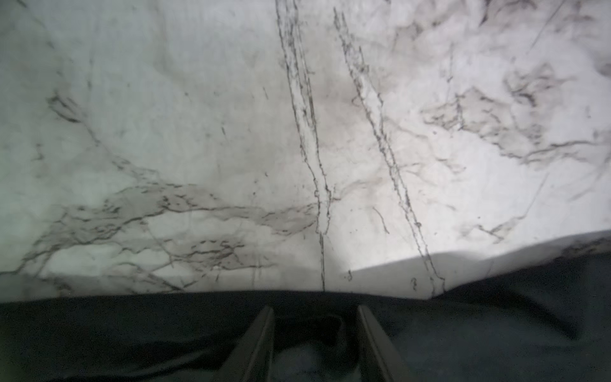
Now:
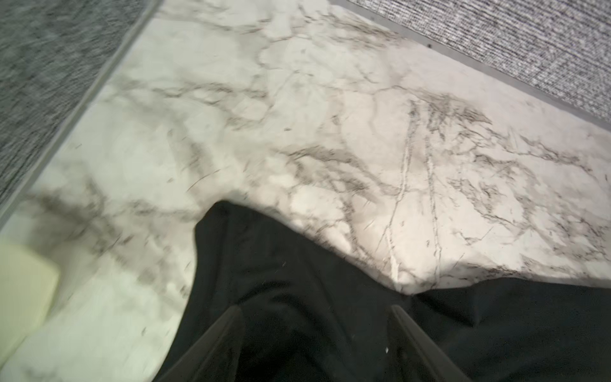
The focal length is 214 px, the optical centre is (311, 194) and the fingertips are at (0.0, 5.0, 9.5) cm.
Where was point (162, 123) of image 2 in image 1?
out of view
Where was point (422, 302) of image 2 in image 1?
out of view
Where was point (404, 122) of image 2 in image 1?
[257, 4]
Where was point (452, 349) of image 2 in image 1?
out of view
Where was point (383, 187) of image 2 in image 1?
[278, 222]
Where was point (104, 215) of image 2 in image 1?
out of view
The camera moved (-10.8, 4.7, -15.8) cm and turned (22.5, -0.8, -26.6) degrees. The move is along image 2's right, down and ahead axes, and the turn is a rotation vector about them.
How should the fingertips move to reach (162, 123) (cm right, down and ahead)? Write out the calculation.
Same point in image 1: out of view, so can't triangulate
Estimated depth ≈ 23.6 cm
Right of the camera ≈ -16.5 cm
Down from the camera ≈ -7.4 cm
Offset = (right, down, depth) − fingertips = (-16.5, -7.4, 23.6) − (0.0, 5.0, 9.5) = (-16.5, -12.4, 14.1) cm
Is that point where the fingertips would close? no
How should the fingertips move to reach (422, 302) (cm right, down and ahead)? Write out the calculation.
Same point in image 1: out of view, so can't triangulate
Estimated depth ≈ 21.3 cm
Right of the camera ≈ 10.9 cm
Down from the camera ≈ 10.1 cm
Offset = (right, down, depth) − fingertips = (10.9, 10.1, 21.3) − (0.0, 5.0, 9.5) = (10.9, 5.1, 11.8) cm
Is that point where the fingertips would close? no
